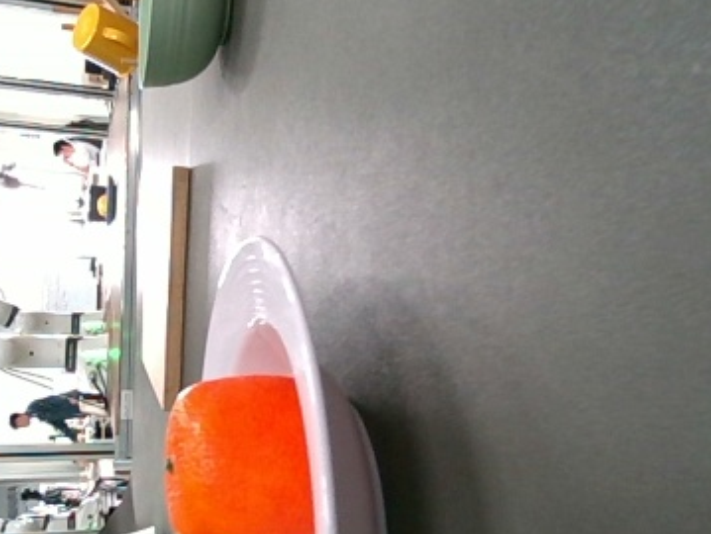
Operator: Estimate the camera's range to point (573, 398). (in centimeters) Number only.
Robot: 14.9
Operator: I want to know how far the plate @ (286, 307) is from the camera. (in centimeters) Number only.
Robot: 21.1
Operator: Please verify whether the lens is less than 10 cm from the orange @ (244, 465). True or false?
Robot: False.
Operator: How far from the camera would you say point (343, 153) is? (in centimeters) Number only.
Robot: 29.4
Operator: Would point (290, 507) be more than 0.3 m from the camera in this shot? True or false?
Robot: False.
